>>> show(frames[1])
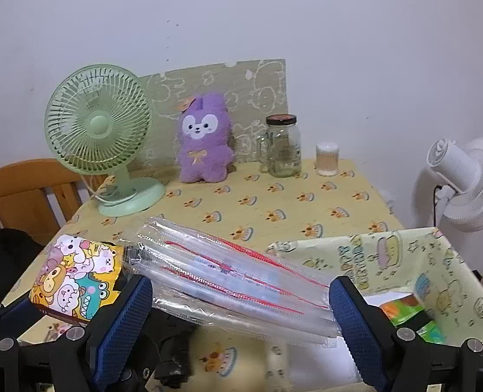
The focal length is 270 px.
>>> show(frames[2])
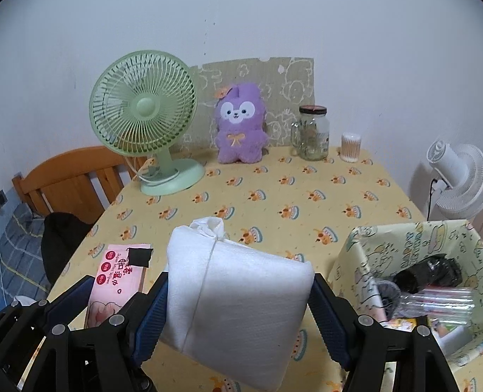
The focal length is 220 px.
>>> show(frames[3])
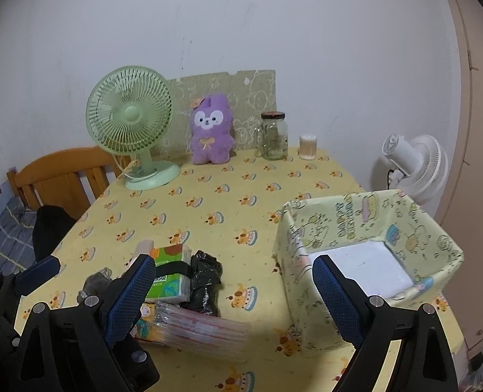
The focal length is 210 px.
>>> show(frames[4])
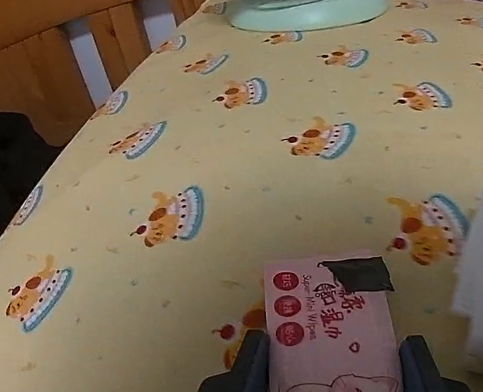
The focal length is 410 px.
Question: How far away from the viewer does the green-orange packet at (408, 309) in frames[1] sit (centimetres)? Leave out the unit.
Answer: 22.6

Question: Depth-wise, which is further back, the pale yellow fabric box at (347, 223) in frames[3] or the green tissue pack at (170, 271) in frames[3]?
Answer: pale yellow fabric box

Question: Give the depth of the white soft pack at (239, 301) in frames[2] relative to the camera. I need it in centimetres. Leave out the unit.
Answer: 9.2

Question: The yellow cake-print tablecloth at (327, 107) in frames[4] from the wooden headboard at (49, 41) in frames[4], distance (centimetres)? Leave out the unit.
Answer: 64.5

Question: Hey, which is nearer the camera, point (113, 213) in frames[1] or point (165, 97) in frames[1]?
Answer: point (113, 213) in frames[1]

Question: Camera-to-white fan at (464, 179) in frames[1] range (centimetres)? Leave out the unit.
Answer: 53.6

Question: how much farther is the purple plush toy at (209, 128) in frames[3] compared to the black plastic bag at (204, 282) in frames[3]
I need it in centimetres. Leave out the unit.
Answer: 36.8

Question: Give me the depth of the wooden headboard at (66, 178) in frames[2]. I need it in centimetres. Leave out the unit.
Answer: 71.6

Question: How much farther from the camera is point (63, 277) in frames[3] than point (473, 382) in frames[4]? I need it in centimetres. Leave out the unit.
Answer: 15.4

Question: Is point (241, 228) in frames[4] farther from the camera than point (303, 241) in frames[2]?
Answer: no

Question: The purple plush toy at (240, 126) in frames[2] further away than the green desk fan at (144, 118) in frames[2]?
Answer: yes

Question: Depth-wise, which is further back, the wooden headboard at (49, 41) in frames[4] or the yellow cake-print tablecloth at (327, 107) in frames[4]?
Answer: wooden headboard

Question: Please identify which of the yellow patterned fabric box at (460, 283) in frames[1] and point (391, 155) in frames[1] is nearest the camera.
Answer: yellow patterned fabric box at (460, 283) in frames[1]

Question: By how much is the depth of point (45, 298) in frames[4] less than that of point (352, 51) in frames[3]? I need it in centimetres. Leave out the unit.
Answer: 37.4

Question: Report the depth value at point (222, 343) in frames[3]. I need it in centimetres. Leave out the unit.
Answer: 17.1

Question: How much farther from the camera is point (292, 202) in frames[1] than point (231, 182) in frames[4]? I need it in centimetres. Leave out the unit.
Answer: 31.9

